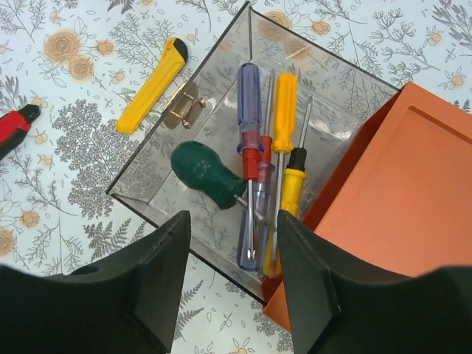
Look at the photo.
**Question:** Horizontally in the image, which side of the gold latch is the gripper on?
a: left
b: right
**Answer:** b

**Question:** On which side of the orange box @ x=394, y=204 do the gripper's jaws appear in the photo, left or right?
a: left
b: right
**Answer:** a

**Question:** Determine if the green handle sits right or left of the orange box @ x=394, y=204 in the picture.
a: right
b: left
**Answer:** b

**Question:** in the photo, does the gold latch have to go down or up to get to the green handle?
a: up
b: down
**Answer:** b

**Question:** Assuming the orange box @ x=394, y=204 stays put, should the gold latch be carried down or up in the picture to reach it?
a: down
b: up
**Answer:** a

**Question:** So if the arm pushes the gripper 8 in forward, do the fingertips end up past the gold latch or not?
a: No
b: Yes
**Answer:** b

